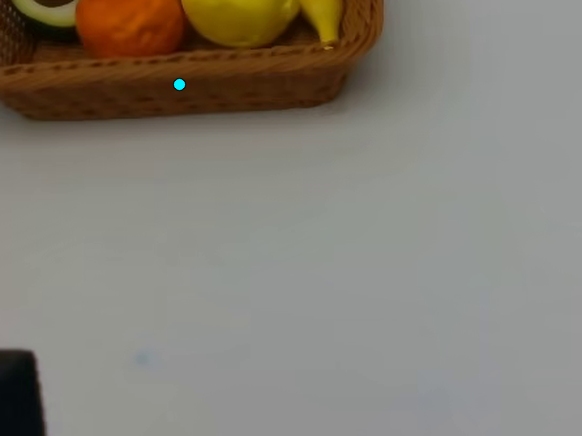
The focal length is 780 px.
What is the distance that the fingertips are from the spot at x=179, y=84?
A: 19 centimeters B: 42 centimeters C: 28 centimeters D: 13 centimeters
B
